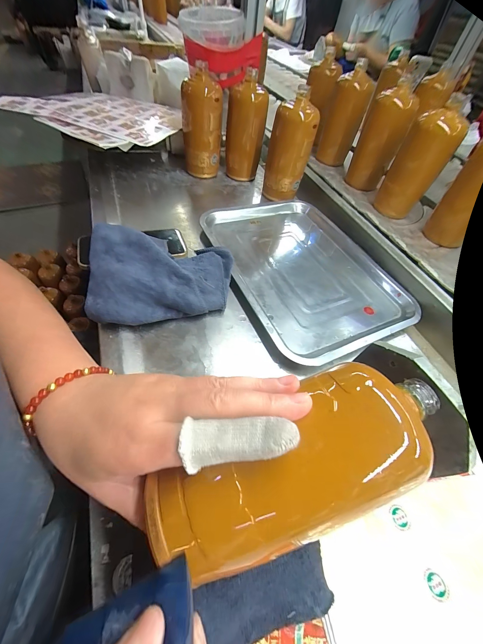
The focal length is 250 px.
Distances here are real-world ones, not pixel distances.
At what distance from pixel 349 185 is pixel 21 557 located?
775mm

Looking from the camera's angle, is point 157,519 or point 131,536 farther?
point 131,536

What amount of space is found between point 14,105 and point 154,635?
84.8 centimetres

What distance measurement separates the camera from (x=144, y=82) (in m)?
0.655

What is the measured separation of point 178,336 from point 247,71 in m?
0.579

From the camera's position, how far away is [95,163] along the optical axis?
23.54 inches

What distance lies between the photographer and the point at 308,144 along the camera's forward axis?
504 mm

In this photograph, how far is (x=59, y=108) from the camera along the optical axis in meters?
0.530

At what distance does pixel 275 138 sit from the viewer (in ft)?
1.901

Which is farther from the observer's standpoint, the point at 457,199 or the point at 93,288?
the point at 457,199

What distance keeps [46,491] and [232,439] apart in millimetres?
139

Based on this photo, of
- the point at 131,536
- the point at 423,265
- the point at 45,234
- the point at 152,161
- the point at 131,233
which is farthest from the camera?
the point at 45,234

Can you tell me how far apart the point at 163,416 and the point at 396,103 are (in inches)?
27.96

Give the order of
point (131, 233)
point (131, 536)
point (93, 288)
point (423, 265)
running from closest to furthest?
point (131, 536)
point (93, 288)
point (131, 233)
point (423, 265)

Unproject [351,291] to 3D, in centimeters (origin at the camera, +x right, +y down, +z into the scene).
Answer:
(19.0, -5.3, 42.7)

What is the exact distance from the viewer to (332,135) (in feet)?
2.253

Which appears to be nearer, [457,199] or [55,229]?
[457,199]

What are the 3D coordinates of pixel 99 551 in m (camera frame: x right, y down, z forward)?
(-0.106, 0.171, 0.184)

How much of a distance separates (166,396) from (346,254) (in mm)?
447

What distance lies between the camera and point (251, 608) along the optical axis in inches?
6.47

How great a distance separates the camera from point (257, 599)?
0.166 metres

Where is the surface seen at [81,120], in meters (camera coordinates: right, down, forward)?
(-0.337, -0.424, 0.518)

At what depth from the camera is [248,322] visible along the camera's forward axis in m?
0.348
